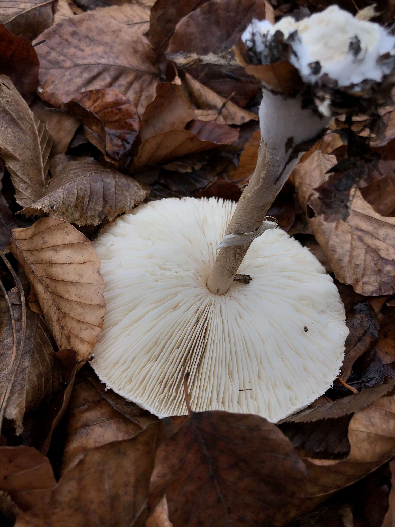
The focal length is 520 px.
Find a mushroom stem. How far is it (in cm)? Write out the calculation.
Location: (267, 175)
Edge pixels: (215, 294), (300, 98)
Apparent size = √((300 − 215)² + (294 − 98)²) = 214 px
Actual size ≈ 8.8 cm
Depth = focal length × actual size ÷ apparent size = 520 × 8.8 ÷ 214 = 21.4 cm
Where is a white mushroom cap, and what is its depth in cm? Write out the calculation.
Location: (207, 324)
Edge pixels: (102, 271), (340, 364)
Apparent size = √((340 − 102)² + (364 − 271)²) = 256 px
Actual size ≈ 13.3 cm
Depth = focal length × actual size ÷ apparent size = 520 × 13.3 ÷ 256 = 27.0 cm
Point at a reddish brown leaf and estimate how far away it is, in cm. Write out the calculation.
Location: (87, 193)
Edge pixels: (22, 211), (147, 191)
Apparent size = √((147 − 22)² + (211 − 191)²) = 127 px
Actual size ≈ 7.4 cm
Depth = focal length × actual size ÷ apparent size = 520 × 7.4 ÷ 127 = 30.3 cm
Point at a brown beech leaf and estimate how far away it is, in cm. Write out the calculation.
Location: (63, 281)
Edge pixels: (39, 220), (91, 351)
Apparent size = √((91 − 39)² + (351 − 220)²) = 141 px
Actual size ≈ 7.3 cm
Depth = focal length × actual size ÷ apparent size = 520 × 7.3 ÷ 141 = 26.9 cm
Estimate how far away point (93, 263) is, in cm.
26.9
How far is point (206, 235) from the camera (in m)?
0.308
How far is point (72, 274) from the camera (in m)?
0.269
